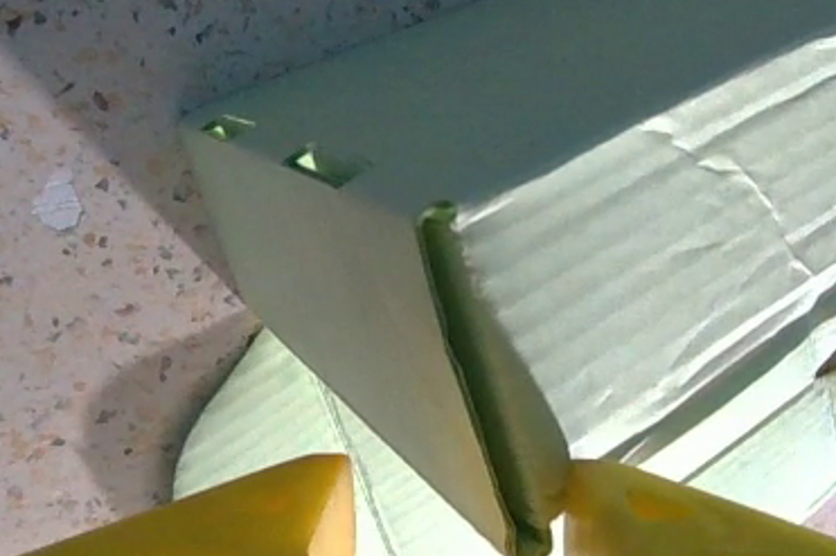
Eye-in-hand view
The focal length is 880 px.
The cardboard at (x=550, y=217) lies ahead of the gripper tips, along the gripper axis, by 0.7 cm.
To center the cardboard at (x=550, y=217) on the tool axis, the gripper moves 0.9 cm to the right and 3.1 cm up.
